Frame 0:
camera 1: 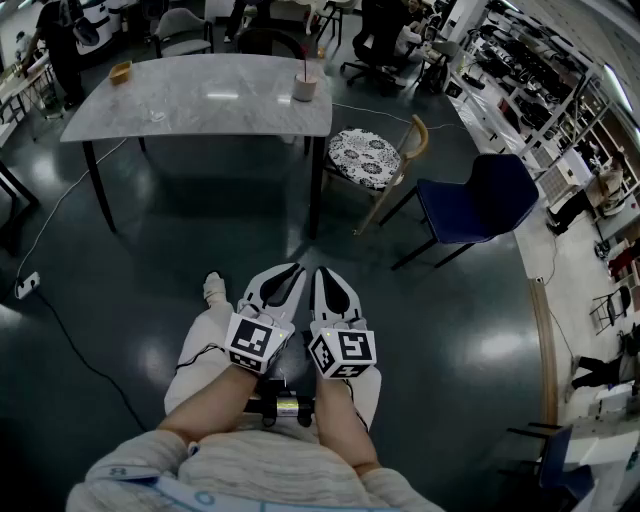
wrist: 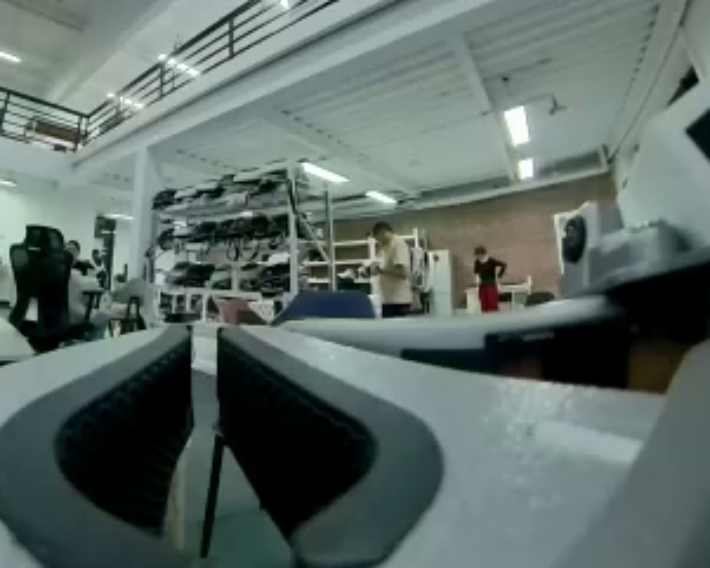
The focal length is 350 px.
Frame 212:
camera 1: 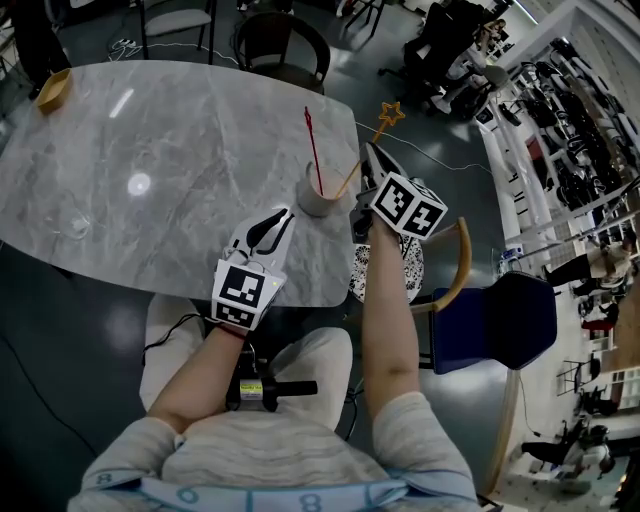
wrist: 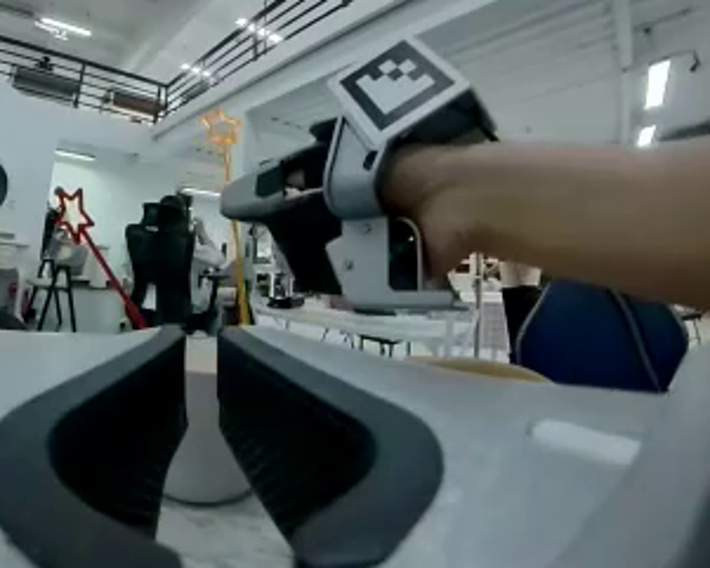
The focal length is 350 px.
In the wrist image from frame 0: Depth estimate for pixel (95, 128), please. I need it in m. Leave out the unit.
4.98
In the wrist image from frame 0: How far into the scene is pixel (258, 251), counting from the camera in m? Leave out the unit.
2.84
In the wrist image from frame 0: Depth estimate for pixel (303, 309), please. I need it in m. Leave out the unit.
1.42
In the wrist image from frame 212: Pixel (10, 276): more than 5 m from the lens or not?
No.
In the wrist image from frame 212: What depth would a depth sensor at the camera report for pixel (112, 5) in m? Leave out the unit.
4.42
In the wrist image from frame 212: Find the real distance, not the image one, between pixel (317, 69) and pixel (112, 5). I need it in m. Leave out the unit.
5.75
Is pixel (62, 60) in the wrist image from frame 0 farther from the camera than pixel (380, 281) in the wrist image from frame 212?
Yes.
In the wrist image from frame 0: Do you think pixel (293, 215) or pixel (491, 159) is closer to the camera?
pixel (293, 215)
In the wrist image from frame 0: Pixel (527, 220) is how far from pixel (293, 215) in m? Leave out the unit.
6.20
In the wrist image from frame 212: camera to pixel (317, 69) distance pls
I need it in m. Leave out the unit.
2.89
